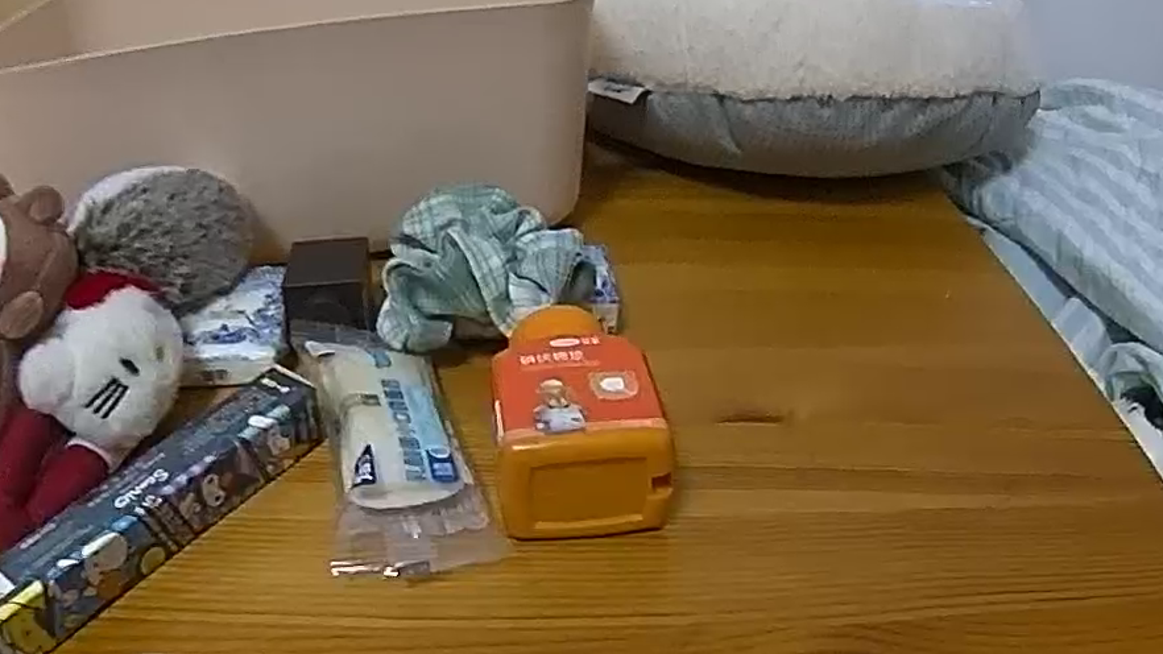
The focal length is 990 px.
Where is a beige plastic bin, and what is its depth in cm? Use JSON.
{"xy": [350, 83], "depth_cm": 38.5}
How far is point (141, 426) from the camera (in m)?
0.322
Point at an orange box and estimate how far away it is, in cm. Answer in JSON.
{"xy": [584, 463], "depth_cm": 28.4}
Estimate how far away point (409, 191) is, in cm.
42.4
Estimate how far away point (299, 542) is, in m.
0.302
